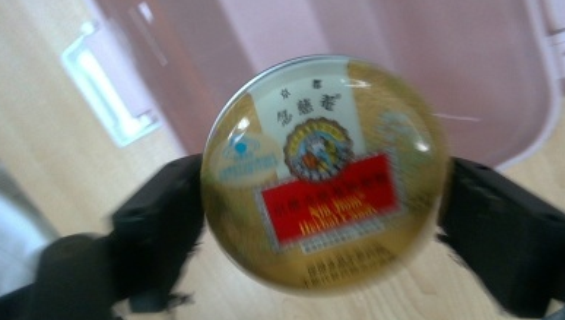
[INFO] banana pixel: not in the image
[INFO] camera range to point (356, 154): 82 millimeters
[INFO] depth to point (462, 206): 83 millimeters
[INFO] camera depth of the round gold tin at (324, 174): 83 millimeters
